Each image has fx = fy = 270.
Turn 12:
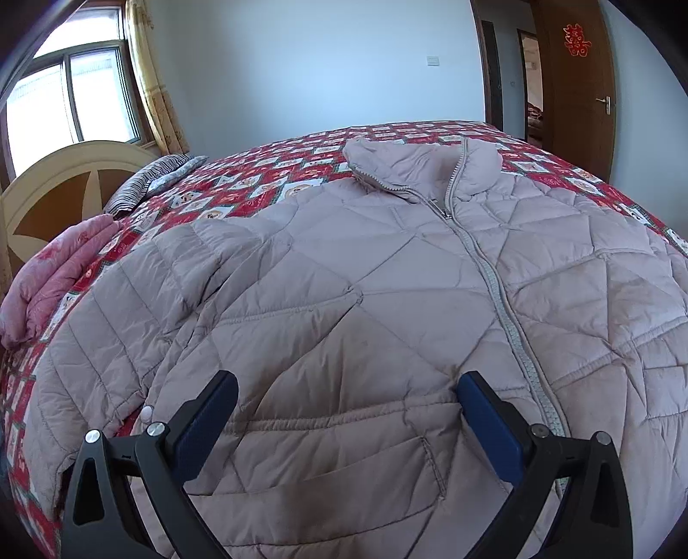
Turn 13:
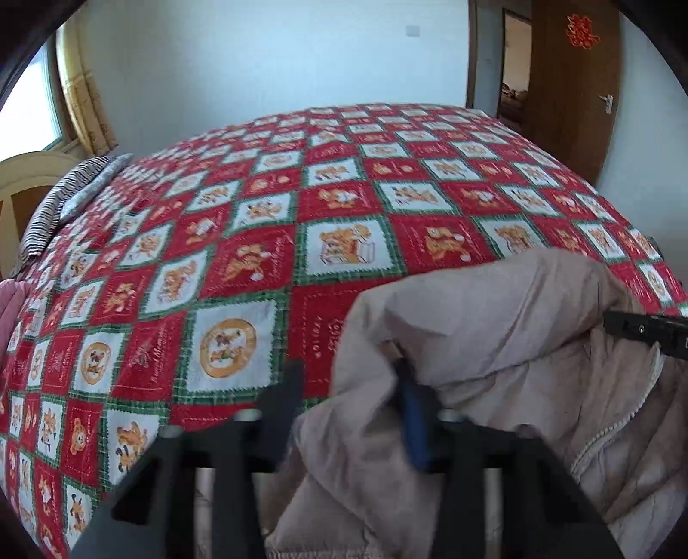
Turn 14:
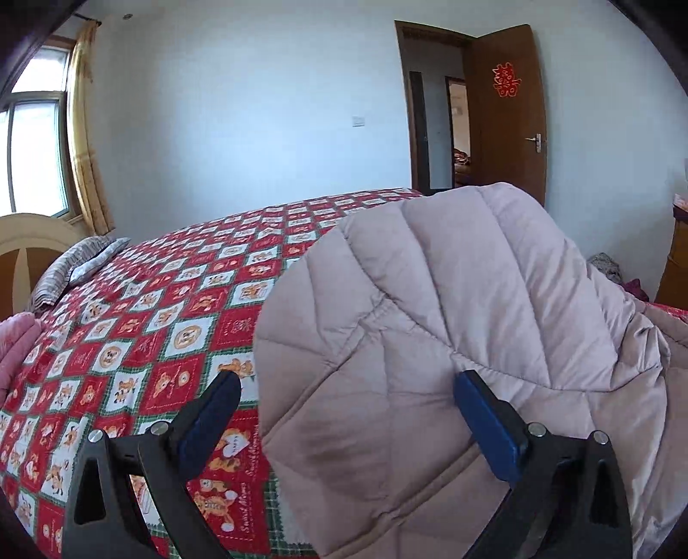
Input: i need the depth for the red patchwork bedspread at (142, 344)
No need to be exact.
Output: The red patchwork bedspread at (142, 344) appears at a camera distance of 35 cm.
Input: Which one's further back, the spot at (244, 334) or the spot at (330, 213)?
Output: Of the spot at (244, 334) and the spot at (330, 213), the one with the larger depth is the spot at (330, 213).
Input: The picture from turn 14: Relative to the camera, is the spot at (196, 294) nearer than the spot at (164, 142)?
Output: Yes
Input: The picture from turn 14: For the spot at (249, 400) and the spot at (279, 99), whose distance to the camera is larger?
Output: Of the spot at (249, 400) and the spot at (279, 99), the one with the larger depth is the spot at (279, 99).
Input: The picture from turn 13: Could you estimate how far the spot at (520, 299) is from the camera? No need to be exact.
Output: The spot at (520, 299) sits 13 cm from the camera.
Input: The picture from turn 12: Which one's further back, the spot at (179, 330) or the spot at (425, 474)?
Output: Out of the spot at (179, 330) and the spot at (425, 474), the one further from the camera is the spot at (179, 330).
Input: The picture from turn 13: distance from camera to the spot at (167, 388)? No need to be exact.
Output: Along the camera's viewing axis, the spot at (167, 388) is 17 cm out.
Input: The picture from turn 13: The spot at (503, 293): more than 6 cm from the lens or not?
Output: Yes
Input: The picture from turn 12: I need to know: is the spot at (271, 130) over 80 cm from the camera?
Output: Yes
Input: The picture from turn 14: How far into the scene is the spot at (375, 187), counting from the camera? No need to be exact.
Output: The scene depth at the spot at (375, 187) is 213 cm.
